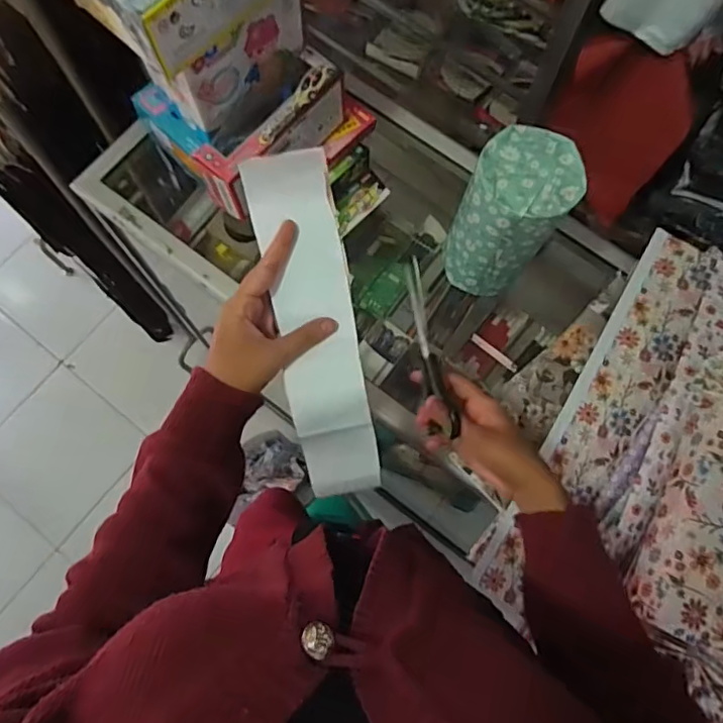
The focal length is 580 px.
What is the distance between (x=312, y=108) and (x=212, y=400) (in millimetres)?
398

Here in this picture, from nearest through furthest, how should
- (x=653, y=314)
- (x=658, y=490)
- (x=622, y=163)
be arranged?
1. (x=658, y=490)
2. (x=653, y=314)
3. (x=622, y=163)

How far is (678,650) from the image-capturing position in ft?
1.871

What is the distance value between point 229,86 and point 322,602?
1.919 ft

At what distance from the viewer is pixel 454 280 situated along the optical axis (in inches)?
29.31

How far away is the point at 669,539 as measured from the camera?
59.4 centimetres

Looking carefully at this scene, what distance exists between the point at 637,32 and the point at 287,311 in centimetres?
99.5

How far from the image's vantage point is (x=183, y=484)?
411 mm

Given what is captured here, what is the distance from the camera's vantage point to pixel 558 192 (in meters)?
0.570

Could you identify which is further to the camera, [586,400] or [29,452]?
[29,452]

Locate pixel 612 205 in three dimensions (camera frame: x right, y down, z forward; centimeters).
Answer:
(58.3, -36.2, 134.1)

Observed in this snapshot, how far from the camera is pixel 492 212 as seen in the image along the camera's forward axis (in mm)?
583

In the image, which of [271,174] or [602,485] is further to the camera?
[602,485]

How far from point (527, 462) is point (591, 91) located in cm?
104.4

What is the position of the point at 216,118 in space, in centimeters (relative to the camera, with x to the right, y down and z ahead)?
(-16.8, -28.2, 66.9)

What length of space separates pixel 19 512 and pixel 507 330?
4.789 feet

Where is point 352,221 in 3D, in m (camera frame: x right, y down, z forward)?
(-0.012, -0.190, 0.784)

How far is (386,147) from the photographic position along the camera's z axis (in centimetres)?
173.1

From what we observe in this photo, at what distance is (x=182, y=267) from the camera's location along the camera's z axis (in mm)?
754

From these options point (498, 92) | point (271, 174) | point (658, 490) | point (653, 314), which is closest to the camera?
point (271, 174)

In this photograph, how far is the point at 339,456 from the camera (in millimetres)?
459

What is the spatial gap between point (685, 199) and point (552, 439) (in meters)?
0.950
